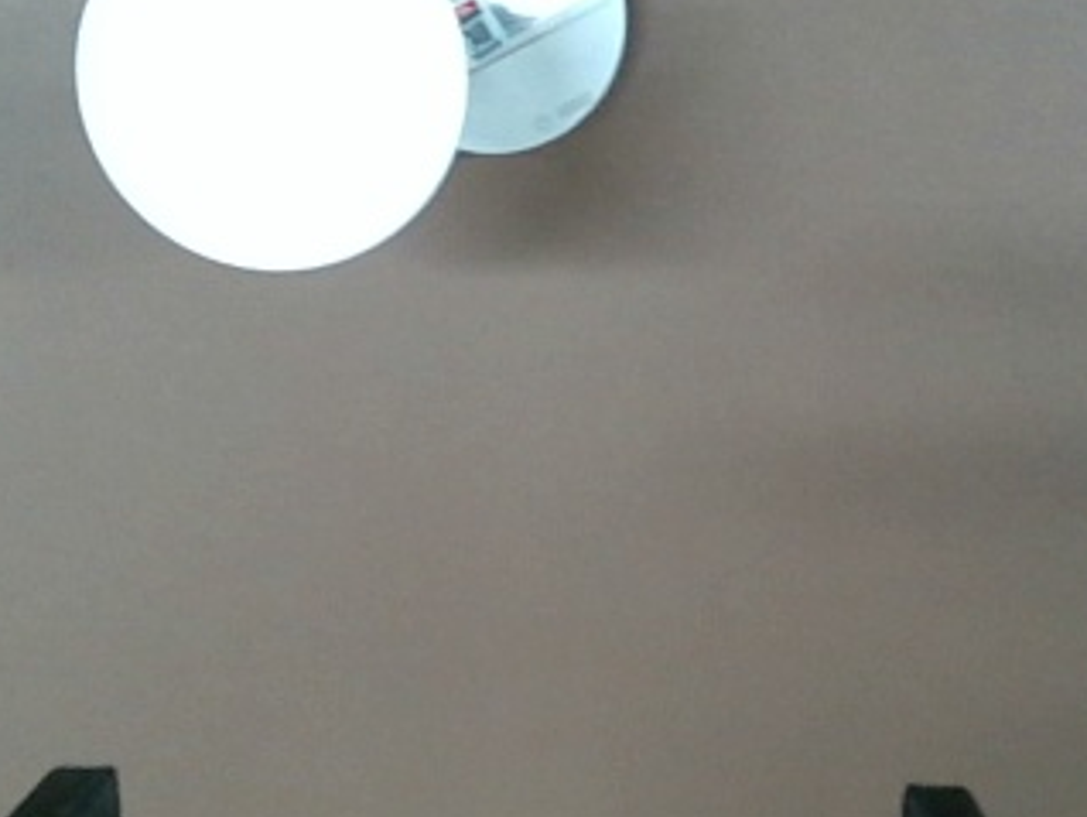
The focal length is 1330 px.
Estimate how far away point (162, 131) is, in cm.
40.4
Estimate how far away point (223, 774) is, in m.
0.698
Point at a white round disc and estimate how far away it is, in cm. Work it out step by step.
Pixel: (268, 56)
Edge pixels: (76, 75), (463, 75)
Apparent size = 463 - 76 = 387 px
True size ~ 11.6 cm
Distance = focal length * true size / apparent size = 1330 * 11.6 / 387 = 39.9 cm
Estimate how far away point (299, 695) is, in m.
0.687
